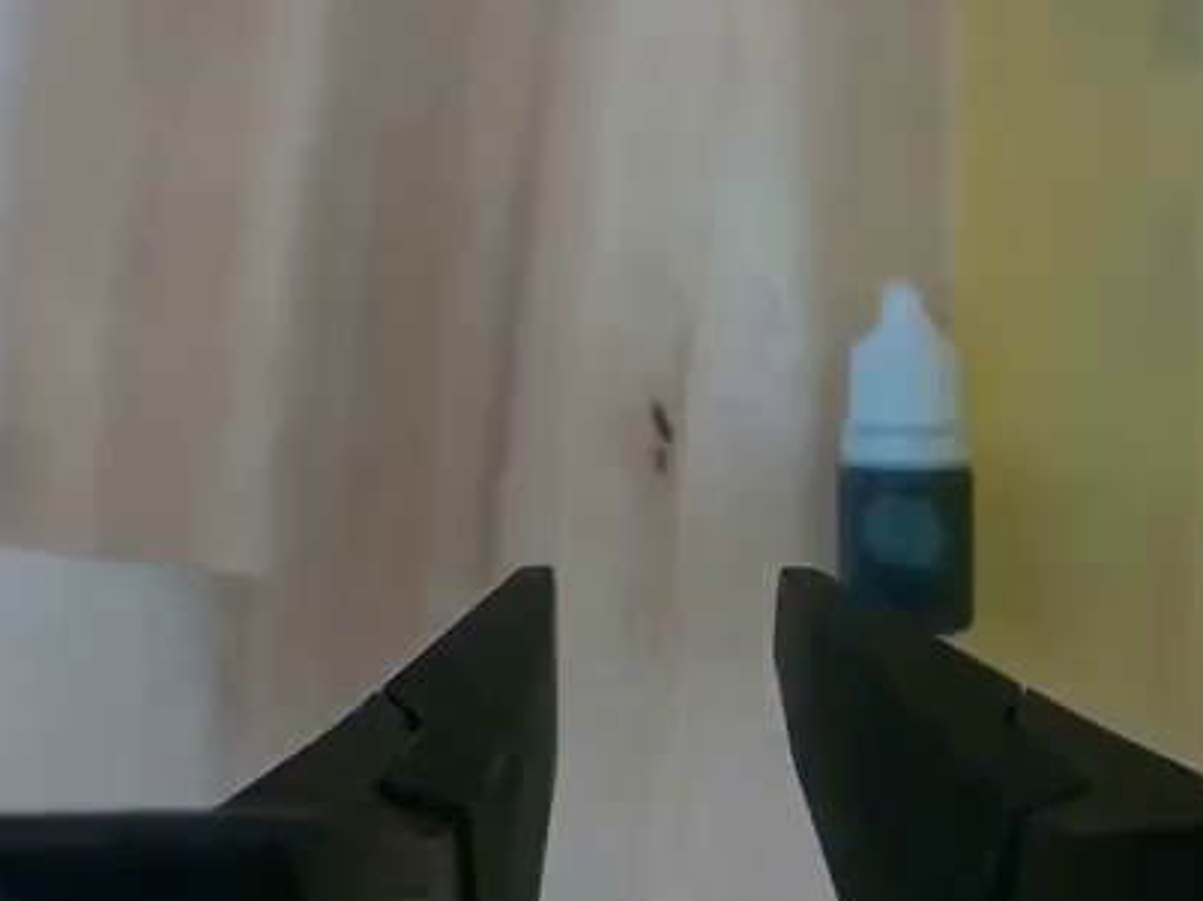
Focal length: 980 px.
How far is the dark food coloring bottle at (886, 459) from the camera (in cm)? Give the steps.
Physical span ≈ 1.7 cm
Edges: (842, 459), (965, 459)
Apparent span = 965 − 842 = 123 px
Depth = focal length × physical span ÷ apparent span = 980 × 1.7 ÷ 123 = 13.5 cm
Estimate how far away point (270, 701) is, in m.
0.151
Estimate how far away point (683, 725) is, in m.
0.152
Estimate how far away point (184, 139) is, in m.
0.145
